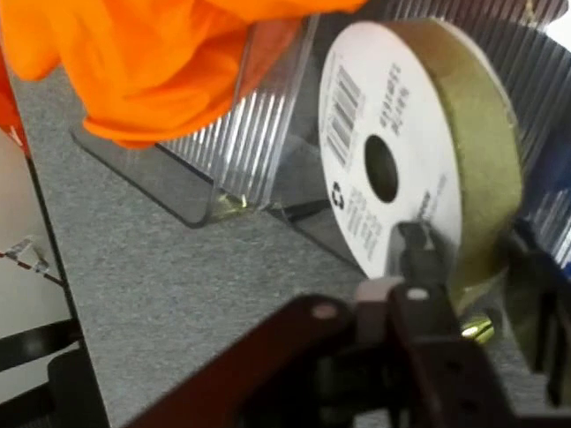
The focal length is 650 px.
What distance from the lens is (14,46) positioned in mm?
215

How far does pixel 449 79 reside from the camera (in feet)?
0.51

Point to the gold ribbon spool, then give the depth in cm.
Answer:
(422,142), 16.1 cm

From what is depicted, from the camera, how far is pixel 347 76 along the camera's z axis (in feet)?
0.61

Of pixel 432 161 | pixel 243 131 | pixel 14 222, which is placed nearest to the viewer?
pixel 432 161

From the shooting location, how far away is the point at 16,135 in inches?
62.55

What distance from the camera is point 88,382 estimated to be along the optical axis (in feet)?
3.67

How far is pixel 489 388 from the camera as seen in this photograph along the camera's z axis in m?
0.09

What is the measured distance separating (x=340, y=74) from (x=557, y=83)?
3.32 inches

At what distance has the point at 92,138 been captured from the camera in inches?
16.46

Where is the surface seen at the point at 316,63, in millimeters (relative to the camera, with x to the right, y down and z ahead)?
(10, -48, 206)

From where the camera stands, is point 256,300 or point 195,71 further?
point 256,300

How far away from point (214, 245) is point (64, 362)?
0.85 m

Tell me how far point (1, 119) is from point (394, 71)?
4.833 ft

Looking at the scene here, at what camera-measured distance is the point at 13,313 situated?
1.69 meters

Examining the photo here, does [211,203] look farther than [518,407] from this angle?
Yes

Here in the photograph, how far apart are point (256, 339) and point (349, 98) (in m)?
0.10

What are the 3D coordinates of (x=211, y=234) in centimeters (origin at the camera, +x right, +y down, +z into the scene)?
(-4.0, 1.1, 36.3)
